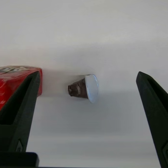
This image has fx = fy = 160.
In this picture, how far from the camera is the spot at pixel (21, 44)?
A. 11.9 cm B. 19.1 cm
B. 19.1 cm
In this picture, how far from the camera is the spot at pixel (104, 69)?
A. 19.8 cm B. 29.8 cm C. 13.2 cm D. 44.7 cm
A. 19.8 cm
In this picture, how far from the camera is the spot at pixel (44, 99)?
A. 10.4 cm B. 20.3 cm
B. 20.3 cm
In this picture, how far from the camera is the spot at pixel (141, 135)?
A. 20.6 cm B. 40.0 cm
A. 20.6 cm
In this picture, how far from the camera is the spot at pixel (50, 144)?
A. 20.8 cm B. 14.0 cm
A. 20.8 cm
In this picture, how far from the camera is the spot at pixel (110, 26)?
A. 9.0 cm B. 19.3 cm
B. 19.3 cm
